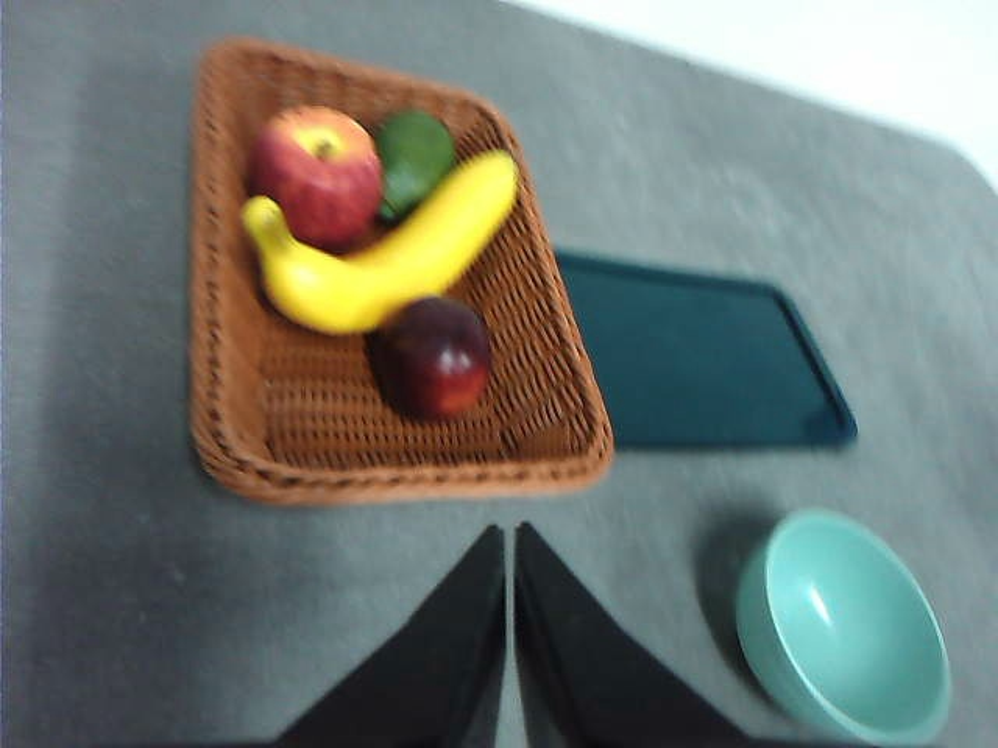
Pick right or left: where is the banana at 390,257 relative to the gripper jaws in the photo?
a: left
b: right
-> a
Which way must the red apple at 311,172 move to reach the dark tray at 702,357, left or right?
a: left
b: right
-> b
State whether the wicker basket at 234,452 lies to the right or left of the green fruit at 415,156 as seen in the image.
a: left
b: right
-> a
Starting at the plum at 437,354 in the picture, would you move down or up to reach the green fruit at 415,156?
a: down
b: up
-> b
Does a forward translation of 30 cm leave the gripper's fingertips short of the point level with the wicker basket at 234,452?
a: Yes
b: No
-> b
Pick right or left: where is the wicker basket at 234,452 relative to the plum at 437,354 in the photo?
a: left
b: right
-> a
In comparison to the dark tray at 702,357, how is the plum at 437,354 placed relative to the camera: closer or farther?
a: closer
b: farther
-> a
